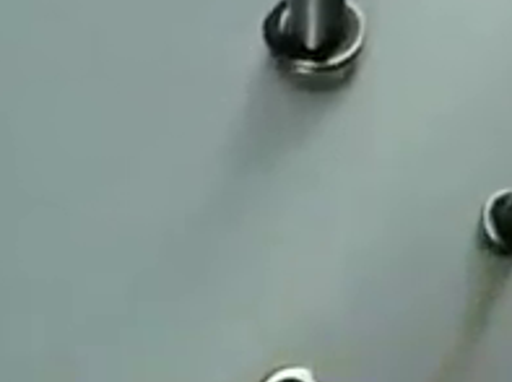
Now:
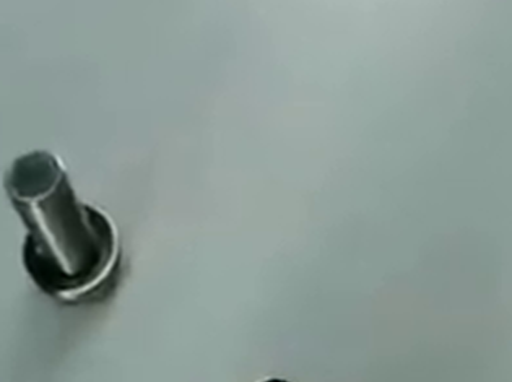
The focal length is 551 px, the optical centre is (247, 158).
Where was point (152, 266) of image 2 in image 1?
[379, 76]
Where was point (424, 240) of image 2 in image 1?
out of view
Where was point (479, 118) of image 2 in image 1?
out of view
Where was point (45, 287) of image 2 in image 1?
[280, 75]
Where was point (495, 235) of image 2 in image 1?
out of view
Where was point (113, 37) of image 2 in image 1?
out of view
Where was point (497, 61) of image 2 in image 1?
out of view
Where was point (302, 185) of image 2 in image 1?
out of view
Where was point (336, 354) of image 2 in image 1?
out of view
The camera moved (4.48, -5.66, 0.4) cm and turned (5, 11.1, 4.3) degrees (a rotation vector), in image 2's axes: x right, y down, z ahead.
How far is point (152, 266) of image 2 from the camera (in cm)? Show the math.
Same point in image 1: (379, 76)
Lens distortion: small
Without the rotation = (379, 76) rotated by (-5, -11.1, -4.3) degrees = (265, 121)
Disparity in y = 121 - 266 = -145 px
Pixels from centre = 121 - 158 = -37 px
Depth = (focal length × move down - pixels from centre × move ahead) / disparity = (551 × (-5.66) - (-37) × 0.4) / (-145) = (-3118.66 - (-14.8)) / (-145) = -3103.86 / (-145) = 21.4 cm
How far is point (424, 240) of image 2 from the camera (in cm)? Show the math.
Same point in image 1: out of view, so can't triangulate
Depth ≈ 21.7 cm
